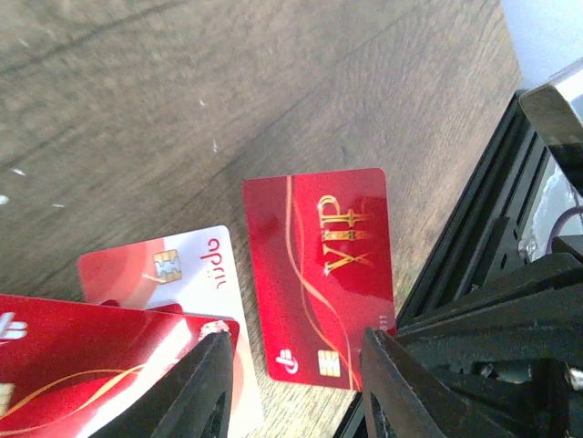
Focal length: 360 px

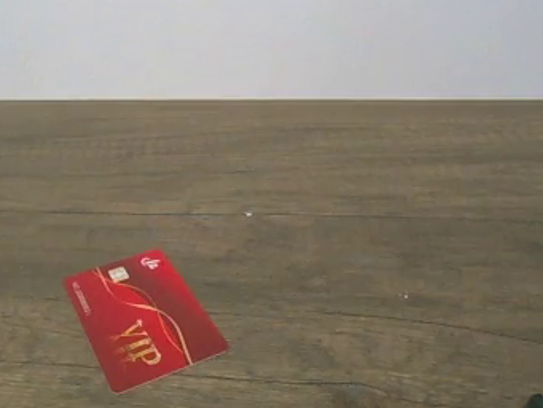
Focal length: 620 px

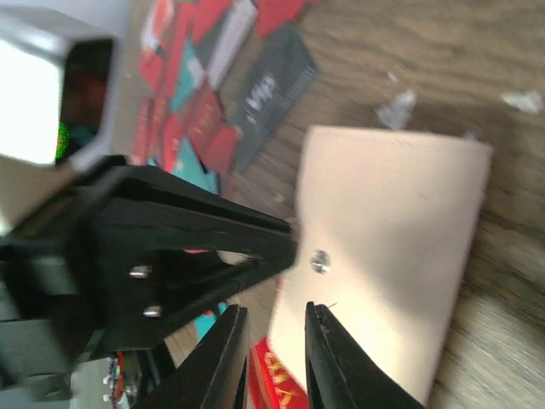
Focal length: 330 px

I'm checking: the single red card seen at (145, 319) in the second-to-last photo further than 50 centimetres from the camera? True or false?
False.
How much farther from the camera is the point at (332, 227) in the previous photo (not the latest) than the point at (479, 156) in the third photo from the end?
5.3 centimetres.
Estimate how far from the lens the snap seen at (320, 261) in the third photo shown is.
13.9 centimetres.
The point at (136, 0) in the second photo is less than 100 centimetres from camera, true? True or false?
True.
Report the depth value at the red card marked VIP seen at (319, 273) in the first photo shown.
13.2 centimetres.
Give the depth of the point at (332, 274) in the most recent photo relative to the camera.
13.4 centimetres.
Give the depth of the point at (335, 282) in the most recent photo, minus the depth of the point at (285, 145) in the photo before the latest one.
-30.5 centimetres.
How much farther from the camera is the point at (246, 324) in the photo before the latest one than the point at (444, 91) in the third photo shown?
17.1 centimetres.
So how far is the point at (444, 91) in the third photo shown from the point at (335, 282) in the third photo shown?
8.0 centimetres.
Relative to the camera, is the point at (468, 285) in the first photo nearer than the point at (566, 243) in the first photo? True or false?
False.
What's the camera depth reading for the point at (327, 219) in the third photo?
13.6 centimetres.
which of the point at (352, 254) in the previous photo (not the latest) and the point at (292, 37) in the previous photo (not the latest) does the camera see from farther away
The point at (292, 37) in the previous photo (not the latest).
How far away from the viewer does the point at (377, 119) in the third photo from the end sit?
21.0 centimetres.
